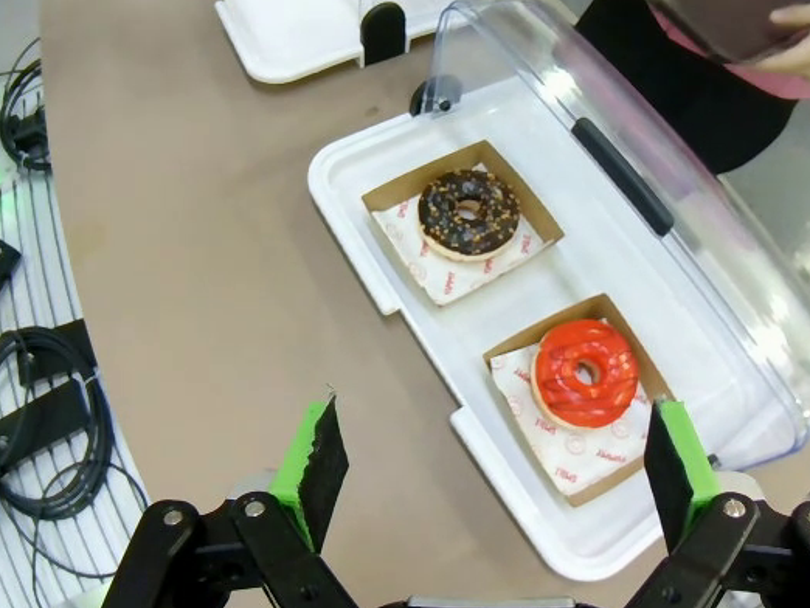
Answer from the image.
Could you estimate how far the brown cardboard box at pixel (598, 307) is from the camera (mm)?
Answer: It's roughly 487 mm from the lens.
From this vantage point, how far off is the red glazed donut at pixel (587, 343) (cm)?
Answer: Approximately 45.7 cm.
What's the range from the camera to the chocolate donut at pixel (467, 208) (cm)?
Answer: The depth is 51.0 cm.
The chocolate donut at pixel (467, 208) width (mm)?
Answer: 90 mm wide.
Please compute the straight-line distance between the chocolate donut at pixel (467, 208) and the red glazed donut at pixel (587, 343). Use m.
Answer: ~0.162 m
